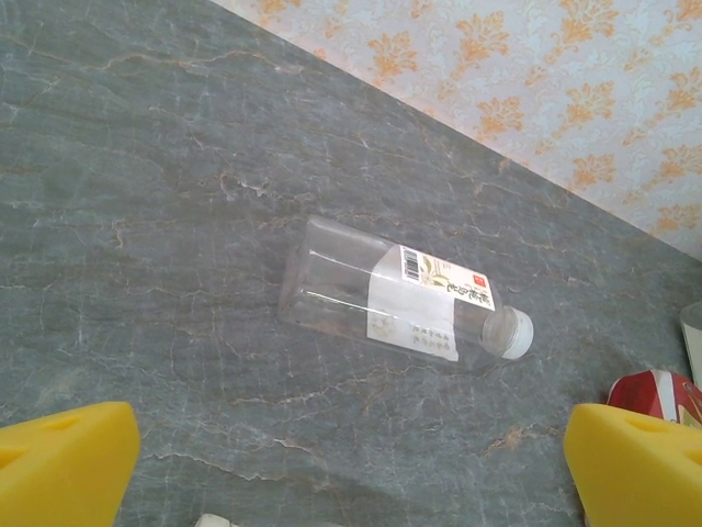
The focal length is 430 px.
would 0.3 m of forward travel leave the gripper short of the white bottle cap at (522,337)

No.

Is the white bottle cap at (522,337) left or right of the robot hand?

right

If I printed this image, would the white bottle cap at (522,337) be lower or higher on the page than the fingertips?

Higher.

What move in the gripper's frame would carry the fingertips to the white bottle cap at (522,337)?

Right by 0.130 m, down by 0.121 m and forward by 0.203 m.

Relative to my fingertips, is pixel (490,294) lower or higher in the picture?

Higher.

